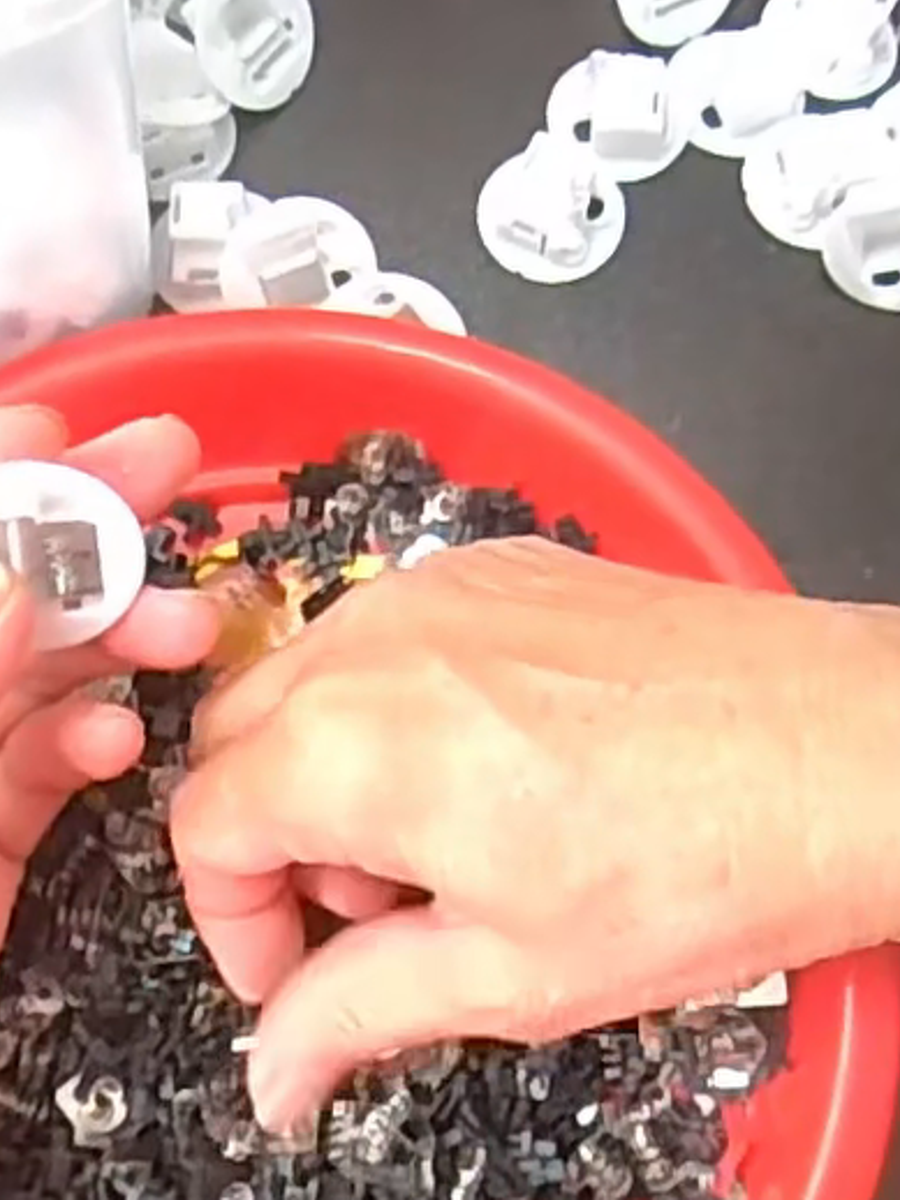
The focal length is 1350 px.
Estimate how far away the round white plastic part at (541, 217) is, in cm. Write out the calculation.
Opposite edges: (548, 132), (548, 285)
Physical span ≈ 3.5 cm
Apparent span = 285 − 132 = 153 px
Depth = focal length × physical span / apparent span = 1350 × 3.5 / 153 = 30.9 cm
